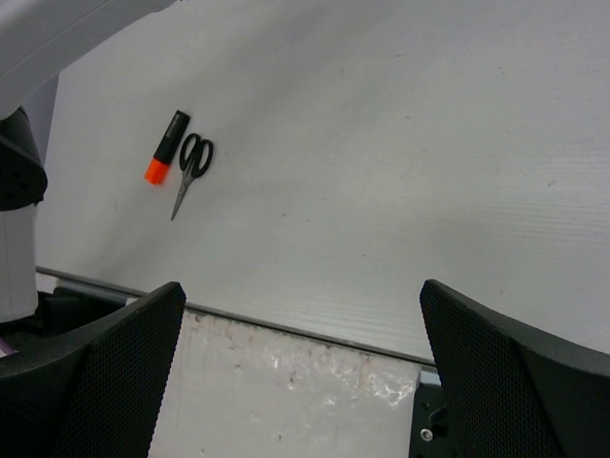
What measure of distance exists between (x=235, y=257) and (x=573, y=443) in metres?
0.42

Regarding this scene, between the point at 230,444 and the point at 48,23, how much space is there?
0.41 metres

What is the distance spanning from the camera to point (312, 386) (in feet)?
1.25

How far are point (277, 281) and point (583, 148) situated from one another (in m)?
0.29

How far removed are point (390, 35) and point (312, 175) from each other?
0.508 ft

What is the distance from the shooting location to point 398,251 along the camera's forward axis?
0.36 m

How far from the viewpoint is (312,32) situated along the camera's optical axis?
44.7 centimetres

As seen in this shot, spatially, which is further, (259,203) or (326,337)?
(259,203)

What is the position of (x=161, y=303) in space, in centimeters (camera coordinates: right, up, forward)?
(-4.5, -2.3, 12.6)

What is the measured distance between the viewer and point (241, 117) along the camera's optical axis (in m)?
0.49

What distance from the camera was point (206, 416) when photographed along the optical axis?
0.45 meters

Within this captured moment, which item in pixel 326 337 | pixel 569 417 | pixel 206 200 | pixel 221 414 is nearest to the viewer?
pixel 569 417

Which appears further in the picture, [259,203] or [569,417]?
[259,203]

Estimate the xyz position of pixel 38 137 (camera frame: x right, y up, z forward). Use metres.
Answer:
(-0.524, 0.179, 0.791)

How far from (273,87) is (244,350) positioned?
29.6 cm

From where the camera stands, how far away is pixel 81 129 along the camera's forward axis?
0.71 m

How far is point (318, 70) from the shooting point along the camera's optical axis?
0.43 metres

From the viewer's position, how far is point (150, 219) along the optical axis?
1.846 ft

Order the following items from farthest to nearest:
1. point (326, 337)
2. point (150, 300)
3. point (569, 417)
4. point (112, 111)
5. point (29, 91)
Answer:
point (112, 111) > point (326, 337) > point (29, 91) > point (150, 300) > point (569, 417)

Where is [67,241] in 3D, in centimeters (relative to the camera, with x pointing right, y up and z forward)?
(-40.2, -2.2, 68.1)

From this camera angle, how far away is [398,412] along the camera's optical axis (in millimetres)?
334

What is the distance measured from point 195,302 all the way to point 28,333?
0.23 meters

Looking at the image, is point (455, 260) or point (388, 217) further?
point (388, 217)
